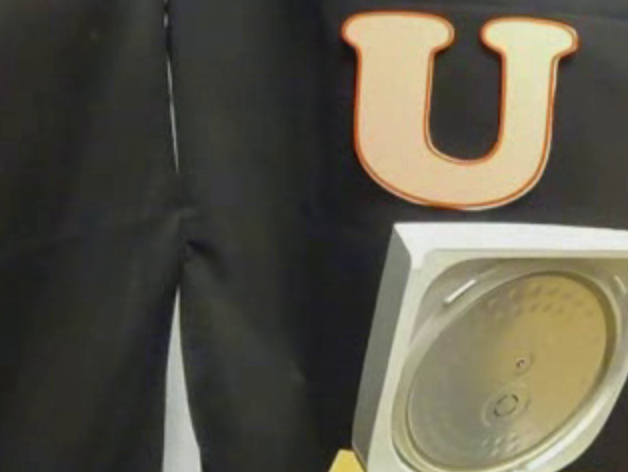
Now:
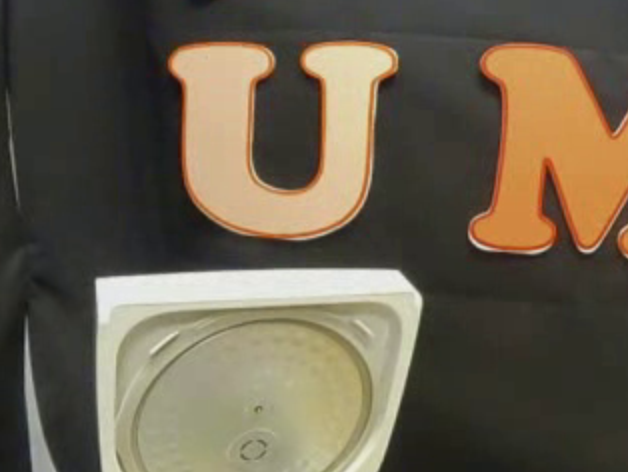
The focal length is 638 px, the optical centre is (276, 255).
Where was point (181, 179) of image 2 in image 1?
[352, 146]
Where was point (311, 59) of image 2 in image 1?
[491, 33]
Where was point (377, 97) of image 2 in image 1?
[556, 73]
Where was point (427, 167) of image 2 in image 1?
[597, 144]
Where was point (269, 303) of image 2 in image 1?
[552, 254]
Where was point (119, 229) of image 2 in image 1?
[271, 196]
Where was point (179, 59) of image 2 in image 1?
[353, 26]
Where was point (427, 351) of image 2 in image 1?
hidden
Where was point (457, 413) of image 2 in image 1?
hidden
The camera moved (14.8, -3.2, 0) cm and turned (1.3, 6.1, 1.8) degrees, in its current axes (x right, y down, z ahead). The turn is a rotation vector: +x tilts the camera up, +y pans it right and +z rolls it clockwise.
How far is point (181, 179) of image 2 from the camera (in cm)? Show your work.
Match in image 1: (352, 146)
Lens distortion: too large to triangulate
Depth by eye ≈ 91.3 cm
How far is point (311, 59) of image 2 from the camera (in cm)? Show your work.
Match in image 1: (491, 33)
Lens distortion: too large to triangulate
Depth by eye ≈ 80.7 cm
